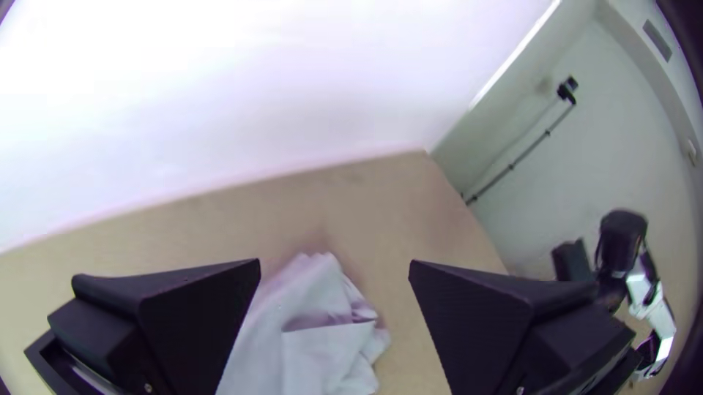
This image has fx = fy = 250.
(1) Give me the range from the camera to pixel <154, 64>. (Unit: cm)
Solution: 16.8 centimeters
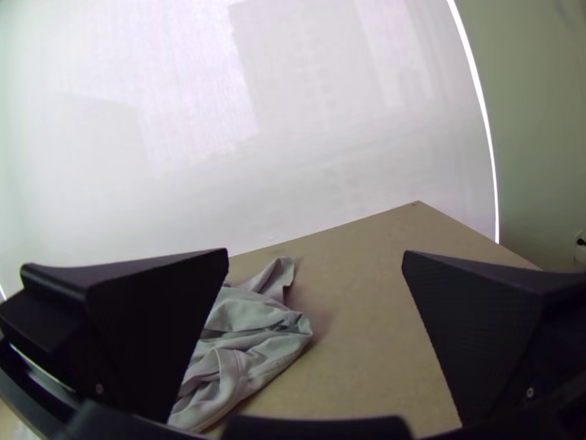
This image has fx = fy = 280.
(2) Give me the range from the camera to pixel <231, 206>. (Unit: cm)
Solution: 58.6 centimeters
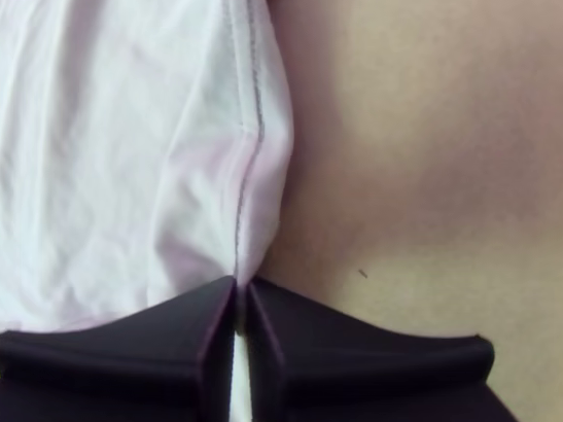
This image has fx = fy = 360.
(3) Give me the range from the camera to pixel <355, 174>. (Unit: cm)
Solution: 11.5 centimeters
